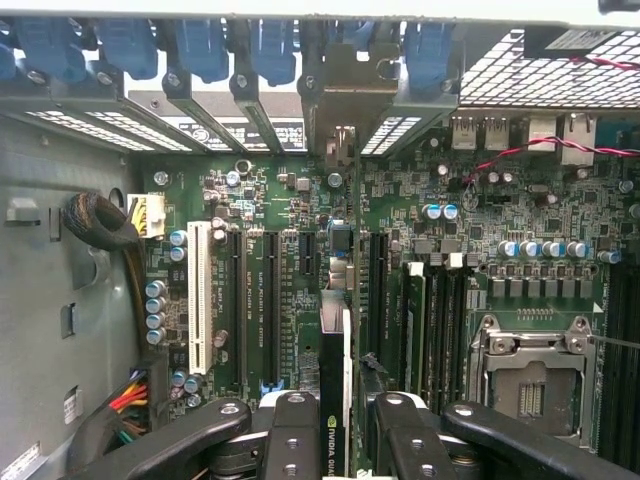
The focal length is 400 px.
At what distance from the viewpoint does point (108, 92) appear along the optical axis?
0.12 meters

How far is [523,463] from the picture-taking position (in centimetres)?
8.3

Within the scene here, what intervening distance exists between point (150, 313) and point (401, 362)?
0.15 metres

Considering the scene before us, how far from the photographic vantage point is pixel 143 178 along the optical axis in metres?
0.23

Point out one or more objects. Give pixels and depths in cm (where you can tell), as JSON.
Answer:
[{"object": "gpu", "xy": [335, 380]}, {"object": "motherboard", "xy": [251, 200], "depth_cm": 22.8}, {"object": "empty processor socket", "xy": [530, 375], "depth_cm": 23.4}]

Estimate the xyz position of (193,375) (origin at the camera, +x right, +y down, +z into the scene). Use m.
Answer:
(-0.074, 0.077, 0.231)

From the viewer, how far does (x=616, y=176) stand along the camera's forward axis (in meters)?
0.23

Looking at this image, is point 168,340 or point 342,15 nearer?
point 342,15

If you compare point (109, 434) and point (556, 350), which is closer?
point (109, 434)

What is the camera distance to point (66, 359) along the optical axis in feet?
0.56

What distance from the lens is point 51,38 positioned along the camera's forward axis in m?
0.10

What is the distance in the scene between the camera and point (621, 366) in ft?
0.77

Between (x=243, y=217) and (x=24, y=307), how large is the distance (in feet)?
0.37

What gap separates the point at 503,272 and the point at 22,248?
0.23 meters

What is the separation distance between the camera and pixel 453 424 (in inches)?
3.73

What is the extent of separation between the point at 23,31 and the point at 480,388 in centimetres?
25.7

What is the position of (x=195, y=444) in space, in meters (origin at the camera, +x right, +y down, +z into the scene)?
(-0.027, 0.044, 0.086)

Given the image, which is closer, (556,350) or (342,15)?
(342,15)
